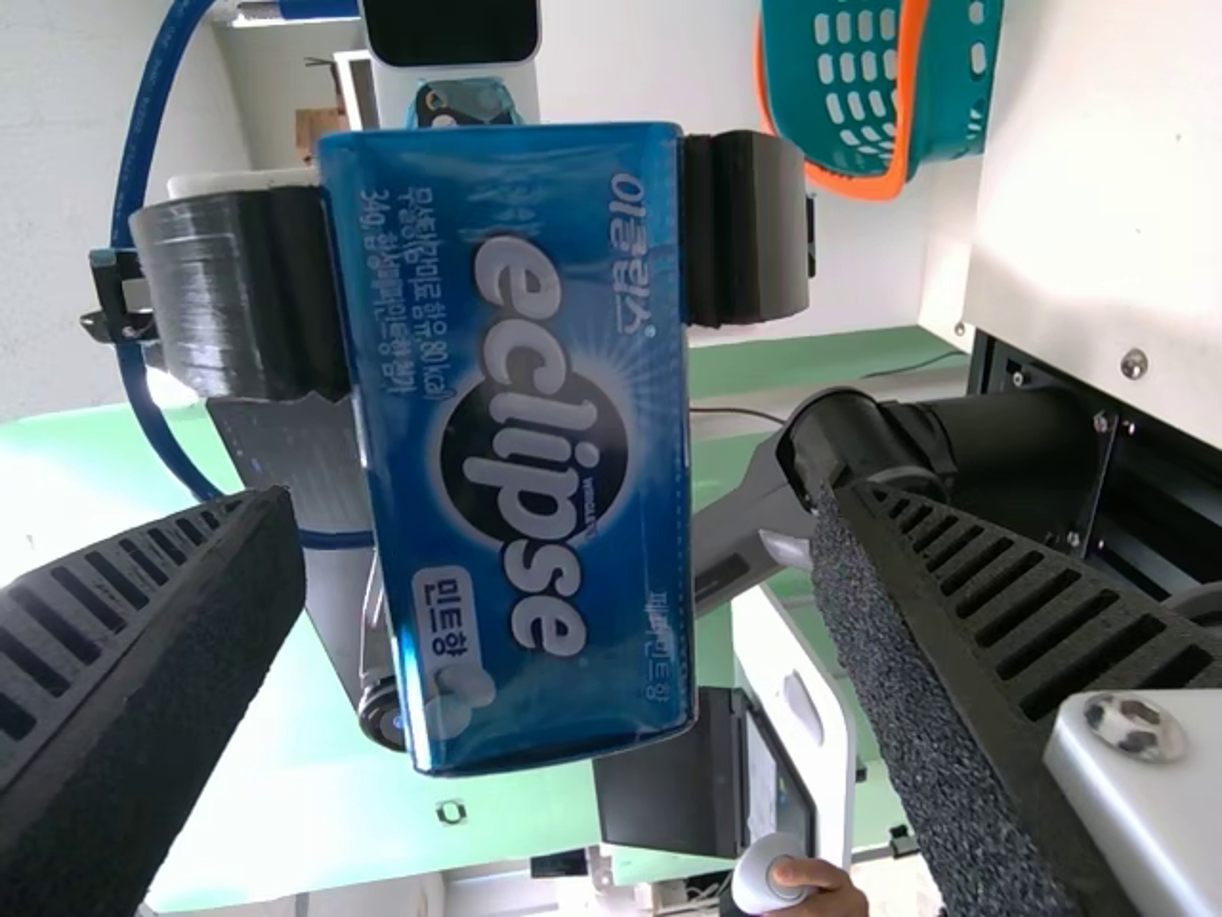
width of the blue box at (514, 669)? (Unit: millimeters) 37 mm
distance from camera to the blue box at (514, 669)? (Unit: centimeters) 9.3 cm
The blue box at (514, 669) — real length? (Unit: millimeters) 76 mm
